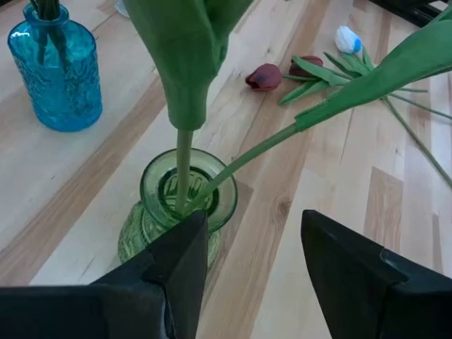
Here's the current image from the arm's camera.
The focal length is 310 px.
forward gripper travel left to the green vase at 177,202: 3.7 cm
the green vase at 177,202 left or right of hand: left
